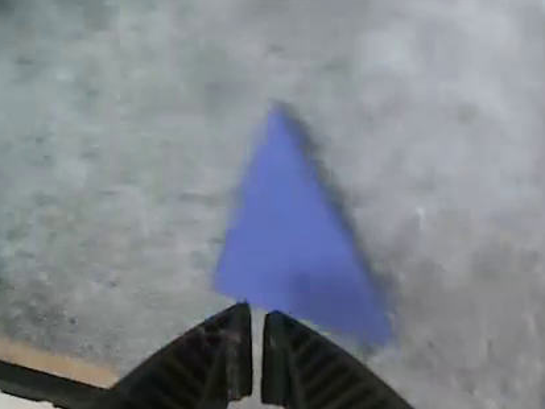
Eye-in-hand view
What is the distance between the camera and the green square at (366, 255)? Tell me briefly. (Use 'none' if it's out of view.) none
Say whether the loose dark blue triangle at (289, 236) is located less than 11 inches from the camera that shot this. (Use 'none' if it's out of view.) Yes.
